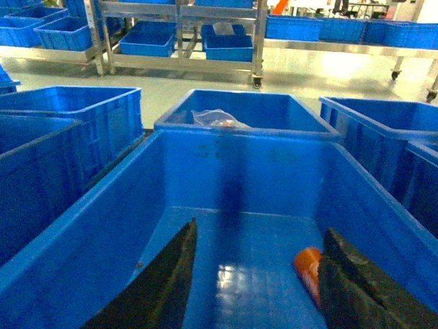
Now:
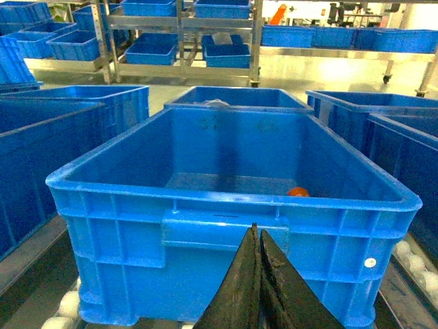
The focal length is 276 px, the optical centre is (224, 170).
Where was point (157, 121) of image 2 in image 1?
[143, 155]
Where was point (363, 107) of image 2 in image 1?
[399, 133]
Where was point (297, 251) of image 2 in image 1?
out of view
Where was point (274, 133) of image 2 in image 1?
[290, 163]
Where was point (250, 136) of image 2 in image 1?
[260, 167]
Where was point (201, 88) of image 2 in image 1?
[200, 91]
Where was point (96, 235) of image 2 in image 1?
out of view
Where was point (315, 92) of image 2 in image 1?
[331, 101]
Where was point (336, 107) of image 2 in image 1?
[361, 125]
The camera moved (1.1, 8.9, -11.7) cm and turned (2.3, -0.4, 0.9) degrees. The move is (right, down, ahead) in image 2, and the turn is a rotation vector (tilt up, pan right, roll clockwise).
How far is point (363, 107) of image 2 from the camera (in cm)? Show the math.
Match in image 1: (399, 133)
Lens distortion: small
Without the rotation = (399, 133) rotated by (-2.3, 0.4, -0.9) degrees = (400, 141)
Shift in x = 400 − 363 = 37 px
Pixels from centre = 400 − 224 = 176 px
Depth = (focal length × move right − pixels from centre × move ahead) ÷ shift = (276 × 1.1 − 176 × (-11.7)) ÷ 37 = (303.6 − (-2059.2)) ÷ 37 = 2362.8 ÷ 37 = 63.9 cm
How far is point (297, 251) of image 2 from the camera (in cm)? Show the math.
Match in image 1: out of view, so can't triangulate
Depth by eye ≈ 24.4 cm
